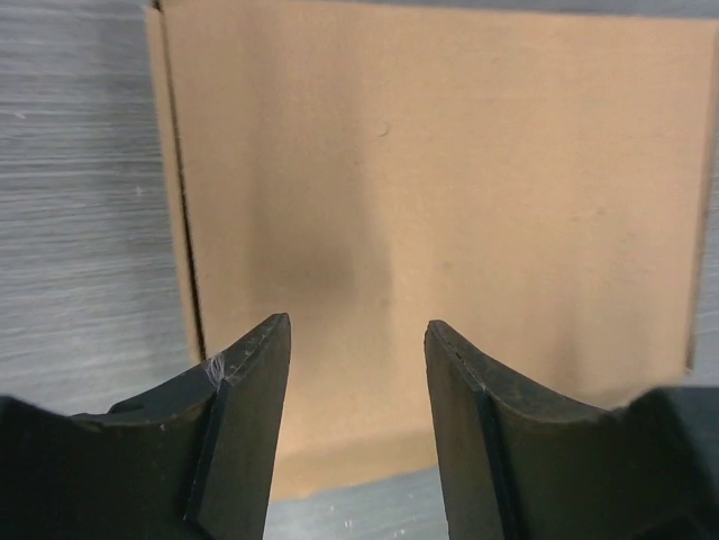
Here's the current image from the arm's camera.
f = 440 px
<question>Camera-to-spot at x=1, y=322 range?
A. 21 cm
B. 90 cm
C. 43 cm
D. 10 cm</question>
<answer>A</answer>
<question>Which is farther away in this picture, the spot at x=10, y=207 or the spot at x=238, y=438?
A. the spot at x=238, y=438
B. the spot at x=10, y=207</question>
<answer>B</answer>
<question>Kindly provide the distance between the spot at x=63, y=305 and the spot at x=525, y=188.
A. 47 cm
B. 24 cm</question>
<answer>B</answer>
<question>Say the depth of the spot at x=146, y=77.
A. 20 cm
B. 35 cm
C. 6 cm
D. 11 cm</question>
<answer>A</answer>
<question>Based on this photo, what's the distance between the spot at x=10, y=207 and the spot at x=74, y=126?
A. 5 cm
B. 10 cm
C. 47 cm
D. 22 cm</question>
<answer>A</answer>
<question>Any idea how far the spot at x=146, y=77 is from the spot at x=1, y=322?
A. 3 cm
B. 13 cm
C. 1 cm
D. 6 cm</question>
<answer>B</answer>
